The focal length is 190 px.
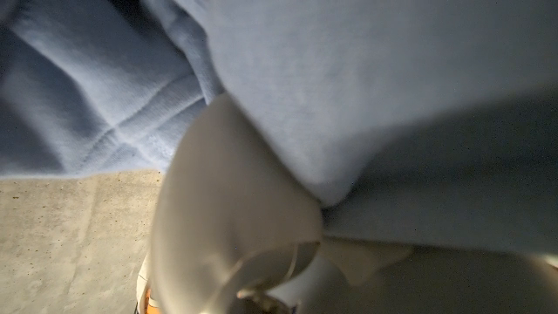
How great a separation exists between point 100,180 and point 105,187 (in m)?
0.028

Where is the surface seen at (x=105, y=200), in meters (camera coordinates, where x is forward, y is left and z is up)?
(0.755, 0.665, -0.131)

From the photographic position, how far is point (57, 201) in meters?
0.649

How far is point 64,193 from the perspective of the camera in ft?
2.151

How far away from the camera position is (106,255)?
2.701ft

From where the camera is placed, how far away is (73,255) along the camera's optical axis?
2.387 ft

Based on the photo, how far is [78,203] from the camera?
693 mm

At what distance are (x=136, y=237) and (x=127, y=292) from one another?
0.930ft

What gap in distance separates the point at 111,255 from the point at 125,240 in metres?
0.070

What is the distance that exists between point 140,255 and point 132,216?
222mm

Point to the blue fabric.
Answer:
(393,104)

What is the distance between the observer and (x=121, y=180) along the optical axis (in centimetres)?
78.0

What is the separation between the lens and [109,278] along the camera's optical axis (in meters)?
0.863

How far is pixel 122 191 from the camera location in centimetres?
79.7

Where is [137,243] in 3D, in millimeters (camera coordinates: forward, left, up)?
(915, 654, -348)
